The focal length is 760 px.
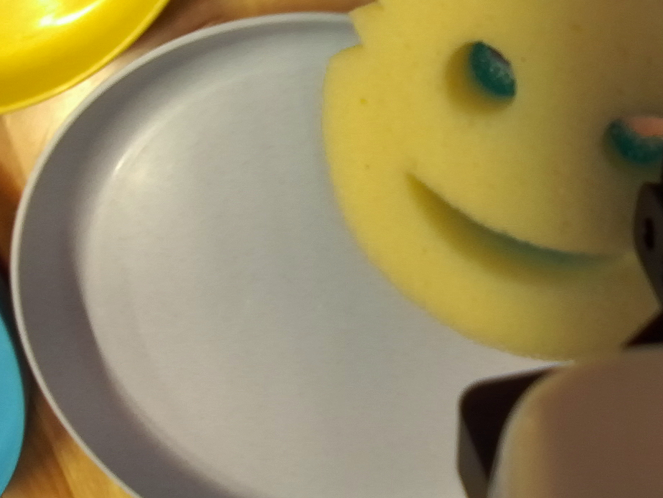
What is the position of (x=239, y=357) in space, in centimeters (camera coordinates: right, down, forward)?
(-3.7, 4.5, 32.7)

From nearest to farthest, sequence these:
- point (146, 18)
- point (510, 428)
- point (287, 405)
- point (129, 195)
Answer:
point (510, 428)
point (146, 18)
point (129, 195)
point (287, 405)

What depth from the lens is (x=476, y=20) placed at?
14.4 centimetres

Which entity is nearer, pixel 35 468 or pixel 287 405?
pixel 287 405

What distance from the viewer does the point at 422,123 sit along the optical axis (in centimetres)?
15.7

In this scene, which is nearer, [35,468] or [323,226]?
[323,226]

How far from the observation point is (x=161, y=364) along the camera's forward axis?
0.34m

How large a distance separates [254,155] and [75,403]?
5.22 inches

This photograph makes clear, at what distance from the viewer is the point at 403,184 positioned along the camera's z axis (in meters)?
0.17

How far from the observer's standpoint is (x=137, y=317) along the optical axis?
1.066ft

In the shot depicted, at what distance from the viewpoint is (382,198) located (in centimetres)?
16.8

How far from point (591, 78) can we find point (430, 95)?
0.106 ft

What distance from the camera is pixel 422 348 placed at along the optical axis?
31.0 cm

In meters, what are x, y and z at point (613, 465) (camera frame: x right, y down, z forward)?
(0.025, 0.019, 0.068)

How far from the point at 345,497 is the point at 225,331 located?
0.10 meters

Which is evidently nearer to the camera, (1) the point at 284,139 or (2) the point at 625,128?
(2) the point at 625,128

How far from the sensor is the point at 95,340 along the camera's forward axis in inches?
13.12

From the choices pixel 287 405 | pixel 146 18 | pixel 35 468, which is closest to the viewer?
pixel 146 18

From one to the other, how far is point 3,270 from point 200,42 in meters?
0.15

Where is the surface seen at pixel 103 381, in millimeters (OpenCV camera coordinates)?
(-95, 55, 339)

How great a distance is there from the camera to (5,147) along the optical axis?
0.987 feet

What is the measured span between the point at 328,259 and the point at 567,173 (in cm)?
15.5

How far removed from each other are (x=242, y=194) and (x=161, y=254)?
44 mm
